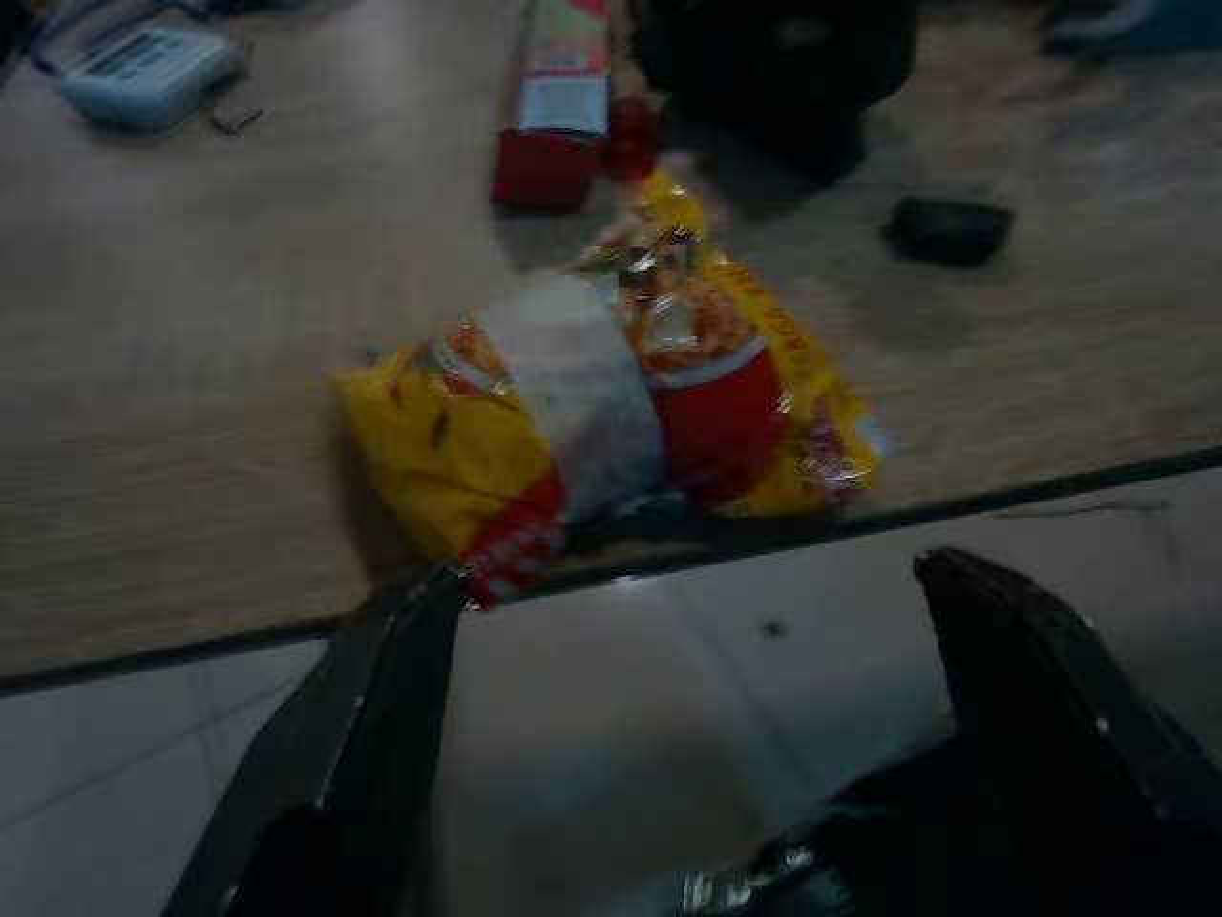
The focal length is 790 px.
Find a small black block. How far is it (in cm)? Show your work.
Location: (949, 228)
Edge pixels: (885, 226), (1006, 239)
Size in the image = sqrt((1006 - 885)**2 + (239 - 226)**2) = 122 px
True size ~ 4.4 cm
Distance = focal length * true size / size in the image = 790 * 4.4 / 122 = 28.5 cm
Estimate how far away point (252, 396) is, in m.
0.257
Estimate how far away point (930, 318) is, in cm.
26.8
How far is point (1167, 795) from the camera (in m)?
0.065
